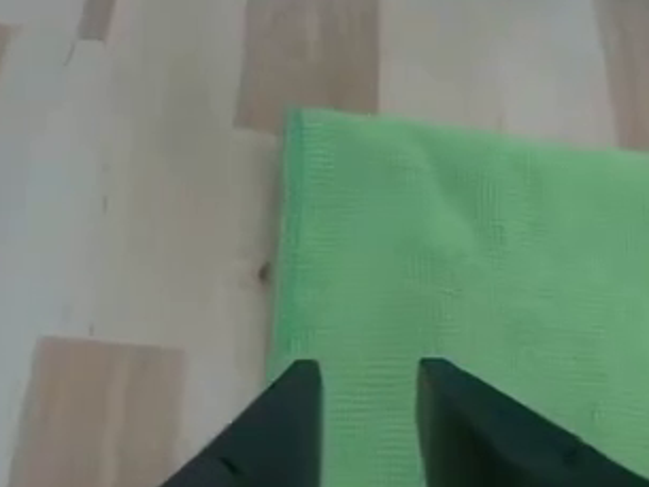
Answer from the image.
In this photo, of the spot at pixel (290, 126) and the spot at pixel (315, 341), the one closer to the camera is the spot at pixel (315, 341).
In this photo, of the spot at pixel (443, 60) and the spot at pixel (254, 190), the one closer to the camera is the spot at pixel (254, 190).
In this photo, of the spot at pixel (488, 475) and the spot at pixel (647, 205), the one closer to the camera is the spot at pixel (488, 475).
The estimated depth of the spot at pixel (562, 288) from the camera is 0.208 m.
